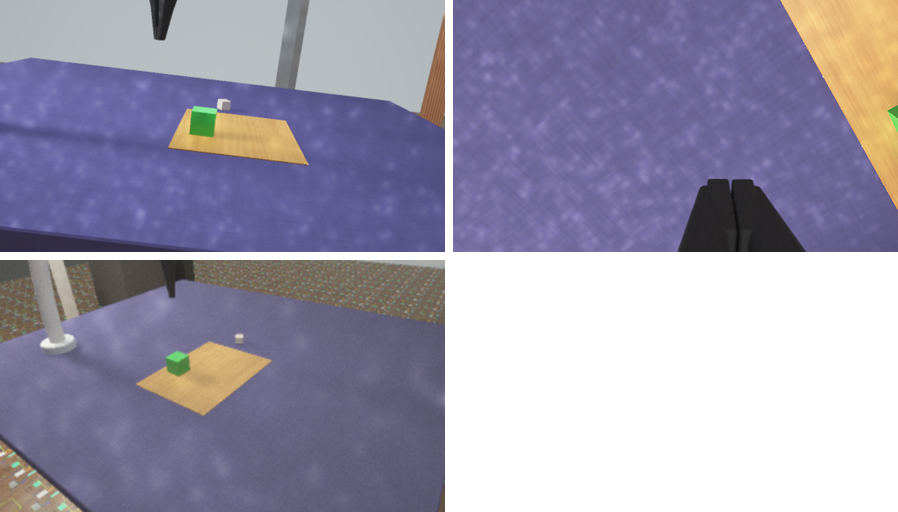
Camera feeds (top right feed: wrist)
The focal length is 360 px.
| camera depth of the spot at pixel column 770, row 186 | 25.9cm |
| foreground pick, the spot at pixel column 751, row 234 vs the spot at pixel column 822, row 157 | the spot at pixel column 751, row 234 |
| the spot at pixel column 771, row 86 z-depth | 23.0cm |
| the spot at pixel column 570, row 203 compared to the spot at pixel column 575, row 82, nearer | the spot at pixel column 575, row 82 |
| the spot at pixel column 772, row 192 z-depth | 26.1cm |
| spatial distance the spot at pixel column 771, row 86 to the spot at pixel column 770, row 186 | 7.6cm |
